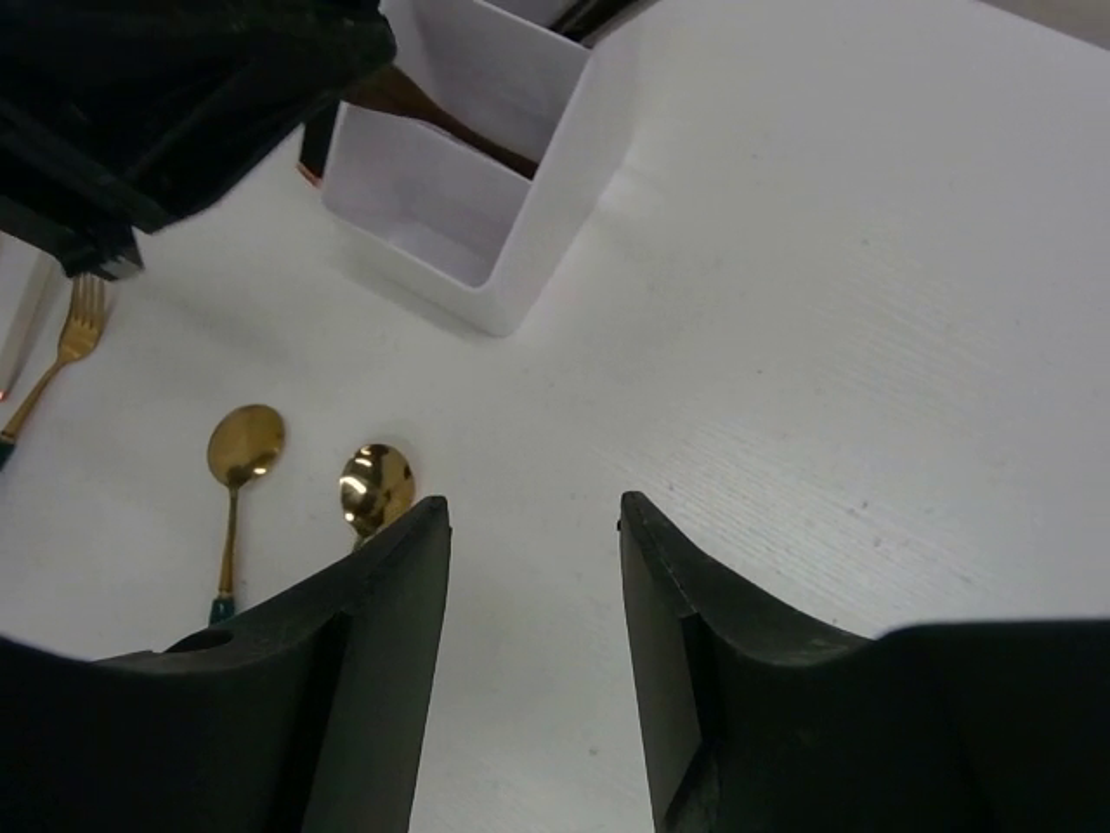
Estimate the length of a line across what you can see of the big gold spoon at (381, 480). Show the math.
Real size: about 4.1 cm
Opposite edges: (343, 509), (407, 462)
Apparent size = sqrt((407 - 343)^2 + (509 - 462)^2) = 79 px
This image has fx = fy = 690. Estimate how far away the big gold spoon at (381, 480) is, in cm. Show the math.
Depth = focal length * real size / apparent size = 690 * 4.1 / 79 = 35.8 cm
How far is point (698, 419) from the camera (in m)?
0.349
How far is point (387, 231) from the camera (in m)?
0.362
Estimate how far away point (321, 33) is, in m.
0.173
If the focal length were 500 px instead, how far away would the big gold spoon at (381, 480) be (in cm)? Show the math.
Depth = focal length * real size / apparent size = 500 * 4.1 / 79 = 25.9 cm
